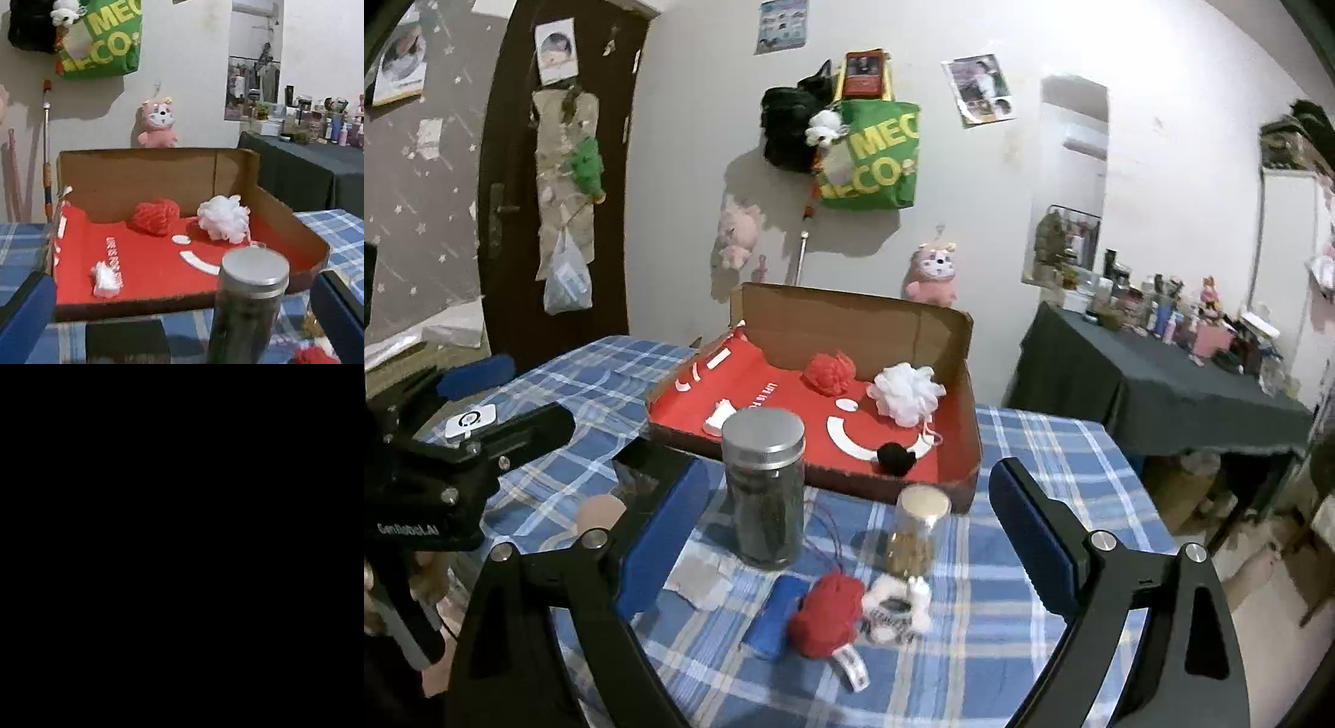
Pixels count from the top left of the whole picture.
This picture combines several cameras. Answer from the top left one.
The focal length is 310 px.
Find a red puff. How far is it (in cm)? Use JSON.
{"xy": [155, 216], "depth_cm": 51.9}
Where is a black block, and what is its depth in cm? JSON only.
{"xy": [128, 355], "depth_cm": 21.4}
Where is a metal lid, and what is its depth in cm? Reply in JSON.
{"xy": [254, 270], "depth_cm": 23.5}
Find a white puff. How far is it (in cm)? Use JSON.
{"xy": [223, 218], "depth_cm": 50.9}
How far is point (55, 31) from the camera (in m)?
0.989
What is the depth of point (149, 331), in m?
0.242
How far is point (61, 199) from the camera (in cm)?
47.8
